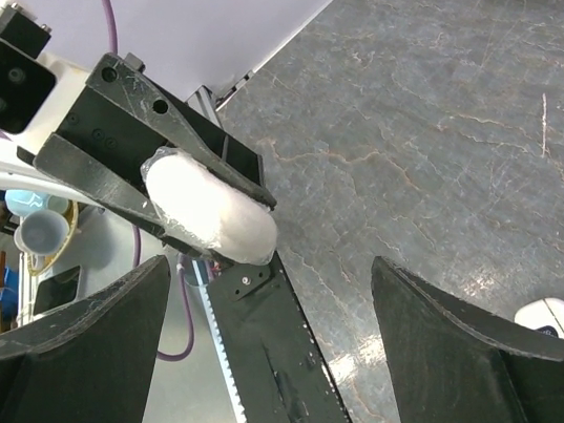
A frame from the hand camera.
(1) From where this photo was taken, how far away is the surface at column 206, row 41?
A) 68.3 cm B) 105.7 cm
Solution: A
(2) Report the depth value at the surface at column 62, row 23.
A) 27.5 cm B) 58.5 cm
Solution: B
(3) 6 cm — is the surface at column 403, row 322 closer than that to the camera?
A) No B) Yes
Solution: A
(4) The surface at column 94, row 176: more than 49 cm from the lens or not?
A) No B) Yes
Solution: A
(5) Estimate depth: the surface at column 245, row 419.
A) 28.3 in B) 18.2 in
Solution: B
